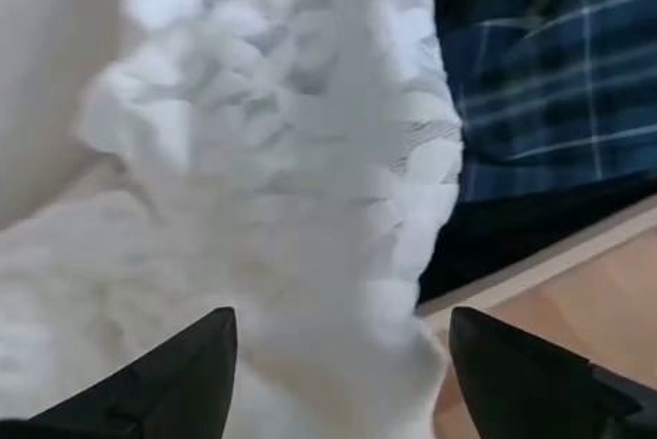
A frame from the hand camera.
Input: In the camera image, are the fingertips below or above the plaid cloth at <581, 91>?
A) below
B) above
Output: A
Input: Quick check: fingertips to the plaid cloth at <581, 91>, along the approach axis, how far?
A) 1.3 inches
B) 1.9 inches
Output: B
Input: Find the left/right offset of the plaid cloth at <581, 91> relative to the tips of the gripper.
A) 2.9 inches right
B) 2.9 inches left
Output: A
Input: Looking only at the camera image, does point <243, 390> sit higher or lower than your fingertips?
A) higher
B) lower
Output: B
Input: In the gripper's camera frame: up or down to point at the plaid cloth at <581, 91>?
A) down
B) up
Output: B
